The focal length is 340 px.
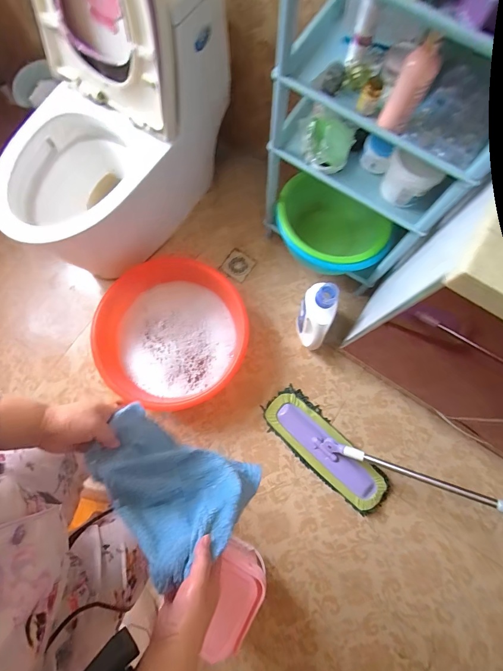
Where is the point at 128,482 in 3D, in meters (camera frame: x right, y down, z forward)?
(-0.165, 0.197, 0.454)

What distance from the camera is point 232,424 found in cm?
113.7

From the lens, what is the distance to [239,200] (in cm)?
137.7

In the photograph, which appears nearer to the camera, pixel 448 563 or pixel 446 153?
pixel 446 153

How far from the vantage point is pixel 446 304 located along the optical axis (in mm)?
1231

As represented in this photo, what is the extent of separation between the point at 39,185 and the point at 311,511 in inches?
55.19

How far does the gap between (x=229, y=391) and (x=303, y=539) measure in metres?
0.53

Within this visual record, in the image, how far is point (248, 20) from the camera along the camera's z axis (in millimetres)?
957

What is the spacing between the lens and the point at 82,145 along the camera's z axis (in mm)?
1056

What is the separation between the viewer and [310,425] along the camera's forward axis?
1.13 m

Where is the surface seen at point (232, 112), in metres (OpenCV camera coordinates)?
(-0.070, -0.805, 1.220)

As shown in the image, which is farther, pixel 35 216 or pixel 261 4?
pixel 35 216

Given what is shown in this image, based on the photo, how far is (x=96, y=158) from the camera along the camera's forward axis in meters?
1.08

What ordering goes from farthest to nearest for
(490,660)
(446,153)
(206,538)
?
(490,660), (446,153), (206,538)

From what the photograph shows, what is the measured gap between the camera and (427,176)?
73.8 centimetres

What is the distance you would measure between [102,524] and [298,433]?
668mm

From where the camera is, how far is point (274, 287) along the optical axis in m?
1.30

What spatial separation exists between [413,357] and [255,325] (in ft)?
1.97

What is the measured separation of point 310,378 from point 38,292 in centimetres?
106.0

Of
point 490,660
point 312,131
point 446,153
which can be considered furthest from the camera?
point 490,660

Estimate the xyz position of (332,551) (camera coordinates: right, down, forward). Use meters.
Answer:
(0.254, 0.680, 1.064)

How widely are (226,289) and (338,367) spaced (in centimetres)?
48.8
